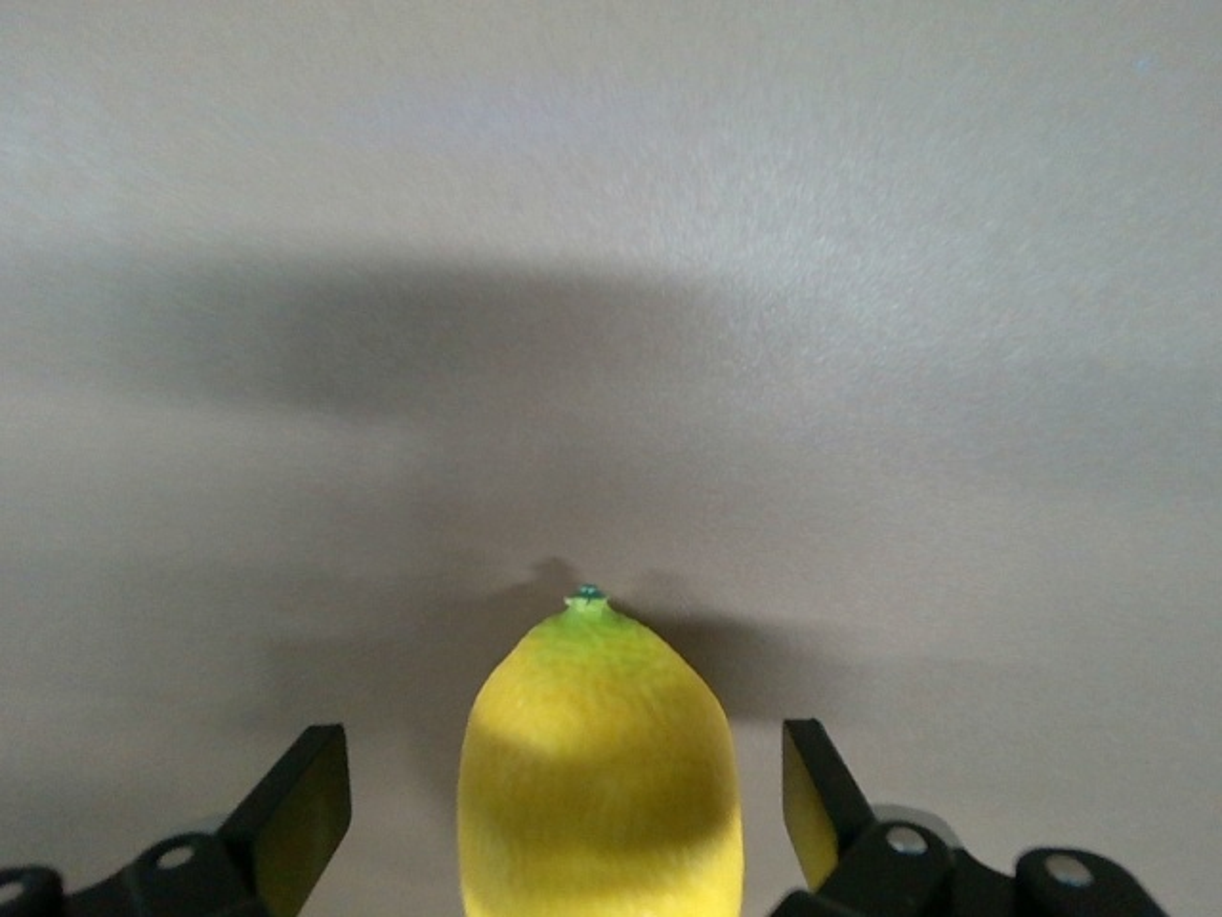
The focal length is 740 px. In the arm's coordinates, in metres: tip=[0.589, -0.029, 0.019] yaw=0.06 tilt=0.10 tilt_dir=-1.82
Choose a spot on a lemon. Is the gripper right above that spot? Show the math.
Lemon: at (600, 810)
Going straight down, the gripper lands at: (567, 730)
Error right in the picture ≈ 0.010 m
Error up in the picture ≈ 0.008 m, after correcting for the viewing angle (in raw pixels, the point is below the landing spot)
Picture right, in the arm's axes = (cos(yaw), sin(yaw)) = (cos(0.06), sin(0.06)) = (0.998, 0.060)
Picture up, in the arm's axes = (-sin(yaw), cos(yaw)) = (-0.060, 0.998)
Move = error right * picture right + error up * picture up = 0.010 * (0.998, 0.060) + 0.008 * (-0.060, 0.998) = (0.010, 0.009) m
Target = tip + move = (0.589, -0.029) + (0.010, 0.009) = (0.599, -0.020) m
Length of the move = sqrt(0.010^2 + 0.009^2) = 0.013 m
Lined up (within 0.02 m)? 0.013 < 0.02, so yes
